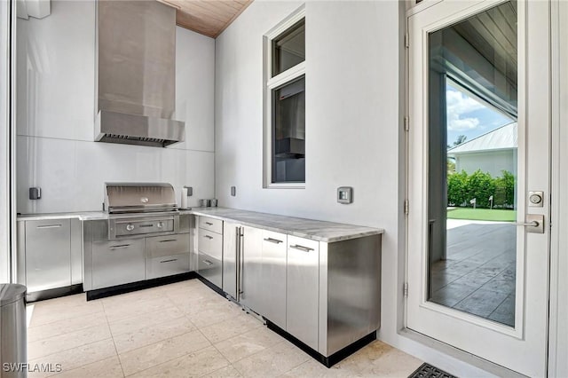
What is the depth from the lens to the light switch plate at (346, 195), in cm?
242.0
